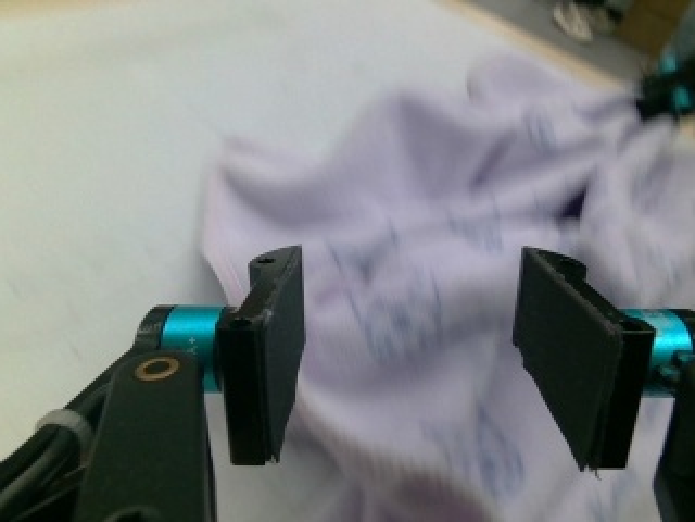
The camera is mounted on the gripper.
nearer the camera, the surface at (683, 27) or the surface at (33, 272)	The surface at (33, 272)
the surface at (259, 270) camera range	9.3 centimetres
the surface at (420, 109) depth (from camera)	24.0 centimetres
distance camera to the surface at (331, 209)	22.6 centimetres
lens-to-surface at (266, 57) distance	33.4 centimetres
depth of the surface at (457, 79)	37.7 centimetres
